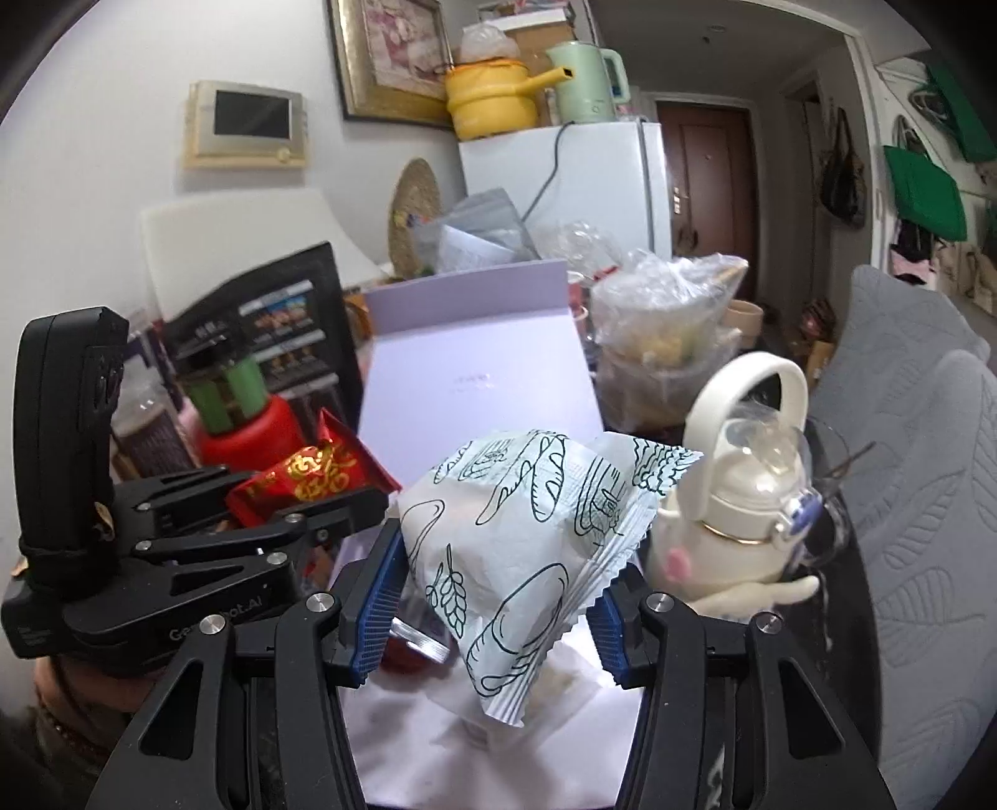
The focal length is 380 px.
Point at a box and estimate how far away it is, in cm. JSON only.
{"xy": [475, 352], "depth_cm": 38.0}
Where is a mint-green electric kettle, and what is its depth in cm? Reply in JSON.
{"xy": [583, 108], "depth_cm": 65.5}
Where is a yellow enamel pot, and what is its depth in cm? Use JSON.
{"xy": [490, 96], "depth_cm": 65.8}
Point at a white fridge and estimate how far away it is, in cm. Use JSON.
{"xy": [610, 181], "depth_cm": 72.8}
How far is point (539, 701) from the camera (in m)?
0.205
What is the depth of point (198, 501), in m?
0.135
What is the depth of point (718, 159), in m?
2.375
